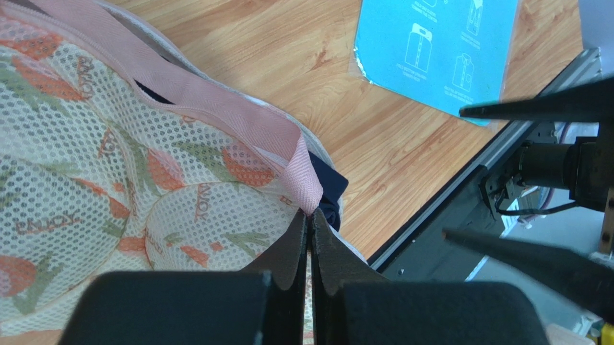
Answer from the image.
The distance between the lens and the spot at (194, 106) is 7.1 in.
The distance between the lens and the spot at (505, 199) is 17.5 in.
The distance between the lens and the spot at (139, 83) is 7.3 in.
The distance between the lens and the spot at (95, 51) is 7.0 in.
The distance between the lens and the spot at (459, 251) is 16.2 in.
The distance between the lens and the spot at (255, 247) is 7.4 in.
